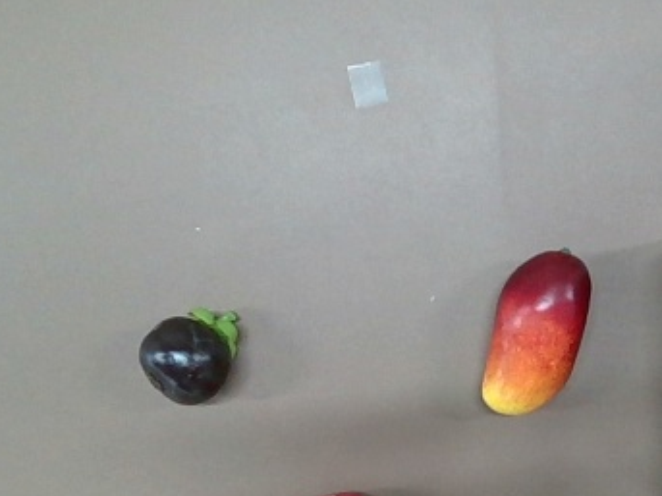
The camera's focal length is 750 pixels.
Work out how far point 178,319 is from the camera's viewpoint.
53.3 cm.
Where along the depth axis is point 280,375, counting from the camera?
56.6 cm.
I want to know how far point 82,327 is from the camera.
58.4 cm.
Is point 332,473 in excess of 90 cm from the lens? True or false?
False.
What's the z-distance of point 22,319 from the camera?
58.9 cm.
Distance of point 605,60 from the lens?
53.2 cm.
